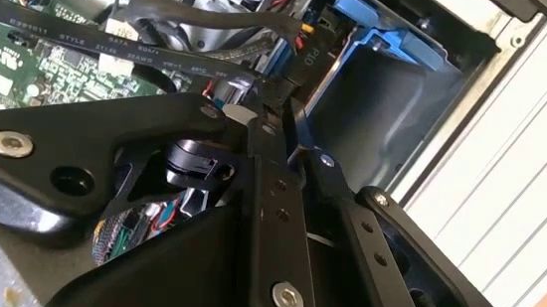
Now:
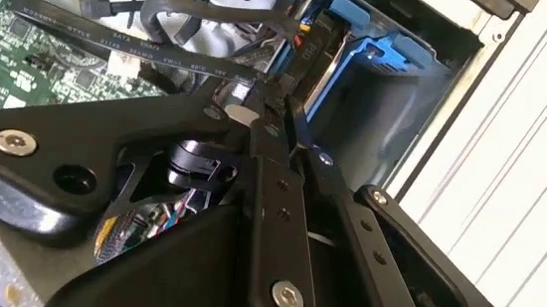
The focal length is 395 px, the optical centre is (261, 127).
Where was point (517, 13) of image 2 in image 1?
[540, 15]
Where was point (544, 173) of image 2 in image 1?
[545, 149]
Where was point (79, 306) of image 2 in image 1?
on the gripper
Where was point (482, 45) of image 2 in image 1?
[499, 50]
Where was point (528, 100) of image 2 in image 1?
[536, 76]
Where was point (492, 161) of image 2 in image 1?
[494, 137]
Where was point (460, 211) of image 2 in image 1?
[458, 186]
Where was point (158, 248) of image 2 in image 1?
on the gripper
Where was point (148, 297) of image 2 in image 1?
on the gripper
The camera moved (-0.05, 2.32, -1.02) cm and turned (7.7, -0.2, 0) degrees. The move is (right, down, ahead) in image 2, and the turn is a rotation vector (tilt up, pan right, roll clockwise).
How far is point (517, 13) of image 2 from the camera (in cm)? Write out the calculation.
Match in image 1: (540, 15)
Lens distortion: small
With the camera's turn undone = (540, 15) rotated by (-7.7, 0.2, 0) degrees = (534, 70)
Shift in y = 70 - 13 = 57 px
Pixels from centre = 70 - 127 = -57 px
Depth = (focal length × move down - pixels from centre × move ahead) / shift = (395 × 2.32 - (-57) × (-1.02)) / 57 = (916.4 - 58.14) / 57 = 858.26 / 57 = 15.1 cm
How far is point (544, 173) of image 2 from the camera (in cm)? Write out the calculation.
Match in image 1: (545, 149)
Lens distortion: small
With the camera's turn undone = (545, 149) rotated by (-7.7, 0.2, 0) degrees = (552, 203)
Shift in y = 203 - 173 = 30 px
Pixels from centre = 203 - 127 = 76 px
Depth = (focal length × move down - pixels from centre × move ahead) / shift = (395 × 2.32 - 76 × (-1.02)) / 30 = (916.4 - (-77.52)) / 30 = 993.92 / 30 = 33.1 cm
